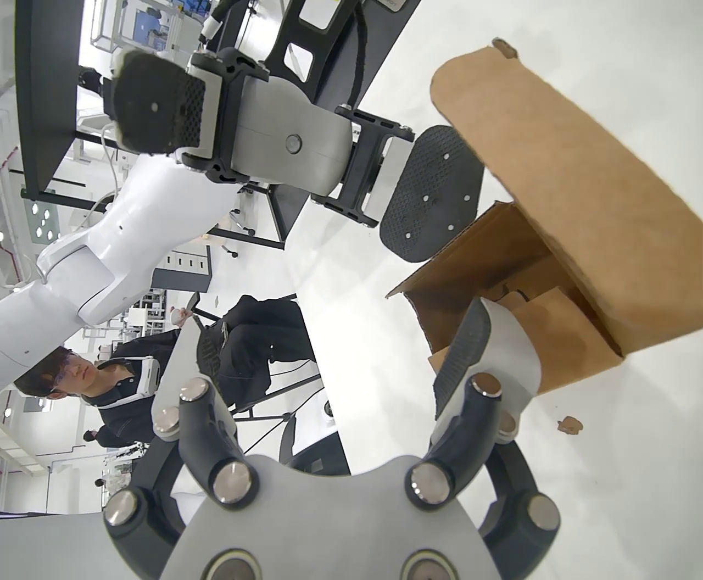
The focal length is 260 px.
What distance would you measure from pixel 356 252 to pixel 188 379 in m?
0.277

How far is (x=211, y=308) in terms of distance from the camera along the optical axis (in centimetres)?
251.1

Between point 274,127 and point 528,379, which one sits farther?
point 274,127

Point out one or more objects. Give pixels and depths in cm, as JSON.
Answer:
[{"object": "tiny cardboard scrap", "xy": [568, 424], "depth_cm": 16.3}]

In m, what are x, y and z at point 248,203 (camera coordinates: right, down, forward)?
(-0.836, -0.728, 2.303)

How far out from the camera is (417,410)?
252 mm

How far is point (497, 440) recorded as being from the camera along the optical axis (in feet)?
0.237

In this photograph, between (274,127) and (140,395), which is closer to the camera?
(274,127)

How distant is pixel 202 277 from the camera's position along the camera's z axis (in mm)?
2584

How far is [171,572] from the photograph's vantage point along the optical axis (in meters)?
0.044

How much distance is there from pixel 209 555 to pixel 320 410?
0.728m

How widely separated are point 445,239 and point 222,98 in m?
0.110

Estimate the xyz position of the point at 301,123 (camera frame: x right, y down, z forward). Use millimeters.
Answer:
(-20, -78, 124)

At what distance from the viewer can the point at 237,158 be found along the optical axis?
118 mm

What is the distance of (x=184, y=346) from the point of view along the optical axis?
9.6cm

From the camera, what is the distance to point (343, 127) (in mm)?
132

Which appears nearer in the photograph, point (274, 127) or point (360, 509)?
point (360, 509)

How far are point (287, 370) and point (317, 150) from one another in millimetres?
1177
